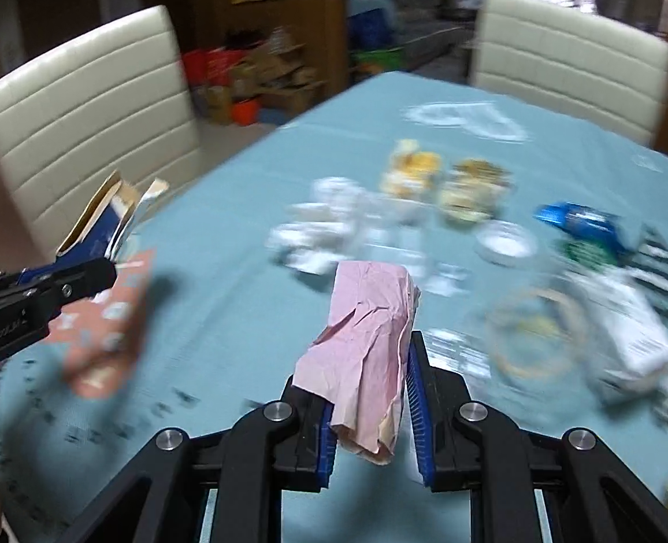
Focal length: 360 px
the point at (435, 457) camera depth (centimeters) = 6.4
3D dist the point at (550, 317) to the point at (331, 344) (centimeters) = 17.9
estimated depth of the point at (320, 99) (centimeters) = 224.5
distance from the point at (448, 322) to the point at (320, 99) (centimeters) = 236.8
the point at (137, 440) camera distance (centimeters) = 16.5
